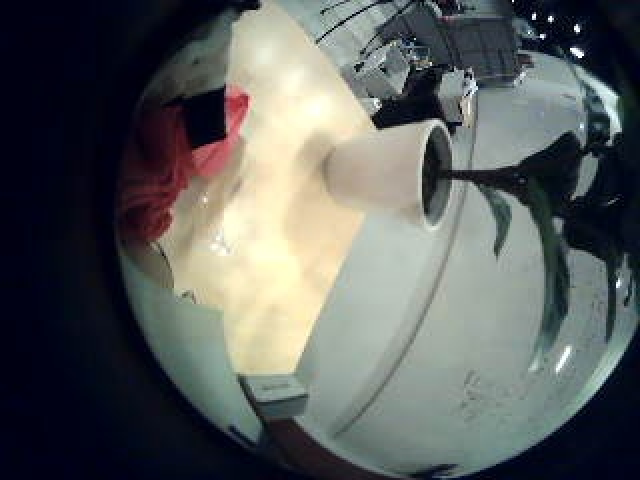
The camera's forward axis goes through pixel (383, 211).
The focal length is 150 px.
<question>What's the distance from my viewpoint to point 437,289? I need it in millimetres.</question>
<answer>I'd estimate 622 millimetres.</answer>
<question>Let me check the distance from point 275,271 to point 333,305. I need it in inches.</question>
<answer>My estimate is 30.0 inches.</answer>
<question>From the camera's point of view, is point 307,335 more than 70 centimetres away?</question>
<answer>No.</answer>
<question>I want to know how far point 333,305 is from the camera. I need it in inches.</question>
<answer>That's 32.3 inches.</answer>
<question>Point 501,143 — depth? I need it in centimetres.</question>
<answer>Roughly 80.1 centimetres from the viewpoint.</answer>
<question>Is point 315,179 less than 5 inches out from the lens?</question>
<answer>No.</answer>
